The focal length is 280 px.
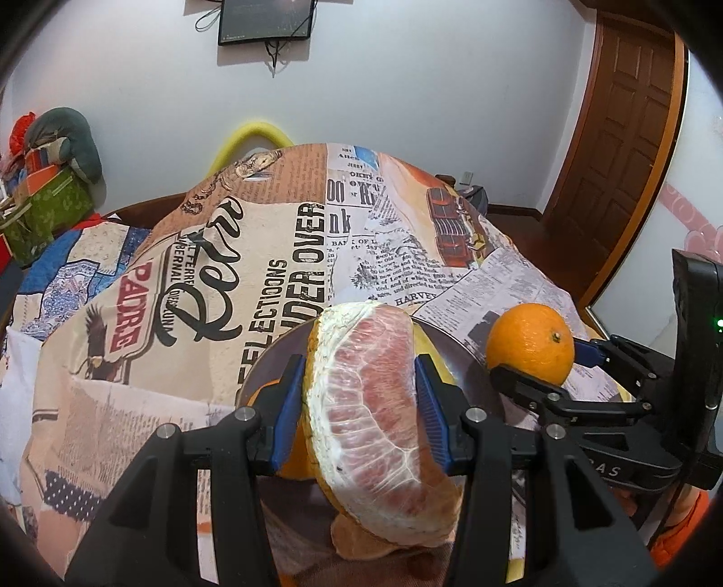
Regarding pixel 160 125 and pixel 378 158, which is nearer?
pixel 378 158

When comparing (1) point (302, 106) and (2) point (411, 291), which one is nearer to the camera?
(2) point (411, 291)

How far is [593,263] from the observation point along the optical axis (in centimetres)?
147.6

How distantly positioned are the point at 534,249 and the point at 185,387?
6.663ft

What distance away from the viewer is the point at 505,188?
1777 mm

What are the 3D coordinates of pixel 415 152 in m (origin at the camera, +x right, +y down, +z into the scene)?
(0.306, -0.790, 1.422)

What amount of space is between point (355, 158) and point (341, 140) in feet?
2.920

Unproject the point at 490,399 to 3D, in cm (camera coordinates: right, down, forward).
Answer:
(10.3, 8.7, 19.5)

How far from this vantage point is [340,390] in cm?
10.3

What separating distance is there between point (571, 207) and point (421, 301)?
2130 mm

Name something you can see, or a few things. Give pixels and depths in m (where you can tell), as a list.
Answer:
- wooden door (619, 149)
- dark purple plate (267, 366): 0.192 m
- peeled pink pomelo wedge (375, 407): 0.101 m
- newspaper-print cloth (253, 253): 0.348 m

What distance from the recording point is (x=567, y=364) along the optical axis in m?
0.138

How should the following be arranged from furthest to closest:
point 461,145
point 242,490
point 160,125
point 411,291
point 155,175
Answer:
point 461,145
point 155,175
point 160,125
point 411,291
point 242,490

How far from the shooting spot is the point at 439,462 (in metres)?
0.072

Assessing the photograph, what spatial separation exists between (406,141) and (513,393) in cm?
151.8

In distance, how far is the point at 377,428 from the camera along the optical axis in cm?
9.6

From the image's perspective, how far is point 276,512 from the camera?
0.119 metres

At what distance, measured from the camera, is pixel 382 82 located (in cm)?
108.4
